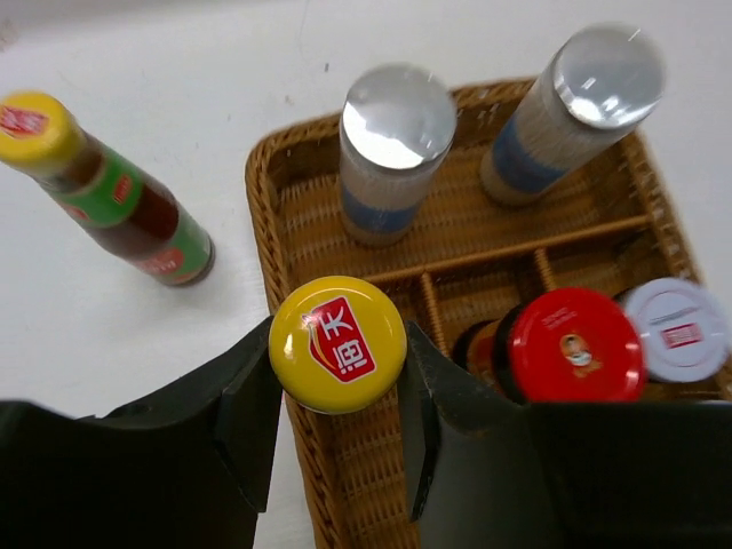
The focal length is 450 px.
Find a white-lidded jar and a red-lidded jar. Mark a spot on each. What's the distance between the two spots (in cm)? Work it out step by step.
White-lidded jar: at (400, 113), depth: about 22.1 cm
Red-lidded jar: at (565, 348), depth: about 21.2 cm
Difference in the image plane: about 13.8 cm
Depth difference = 22.1 - 21.2 = 0.9 cm
Distance = sqrt(difference in the image plane^2 + depth difference^2) = sqrt(13.8^2 + 0.9^2) = 13.8 cm
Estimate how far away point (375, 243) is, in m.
0.345
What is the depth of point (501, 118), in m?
0.359
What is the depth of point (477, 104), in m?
0.339
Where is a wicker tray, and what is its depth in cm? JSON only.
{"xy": [603, 233], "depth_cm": 31.9}
